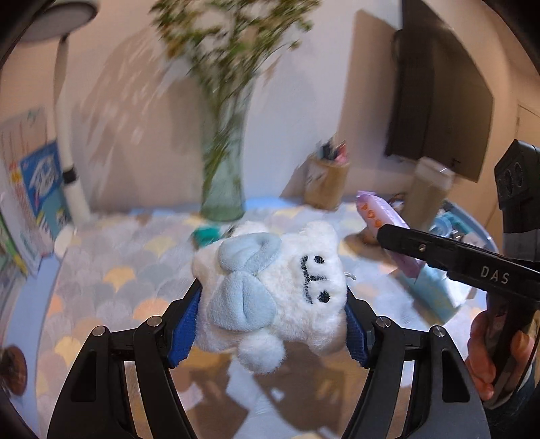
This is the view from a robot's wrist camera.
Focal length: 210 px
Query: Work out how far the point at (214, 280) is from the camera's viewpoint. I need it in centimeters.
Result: 9.8 cm
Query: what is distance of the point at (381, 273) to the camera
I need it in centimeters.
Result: 30.9 cm
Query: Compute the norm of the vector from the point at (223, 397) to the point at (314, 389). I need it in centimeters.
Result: 9.2 cm
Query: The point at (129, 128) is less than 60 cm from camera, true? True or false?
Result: true
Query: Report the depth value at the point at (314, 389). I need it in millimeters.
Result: 160 mm
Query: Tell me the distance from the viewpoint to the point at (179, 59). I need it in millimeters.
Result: 265 mm
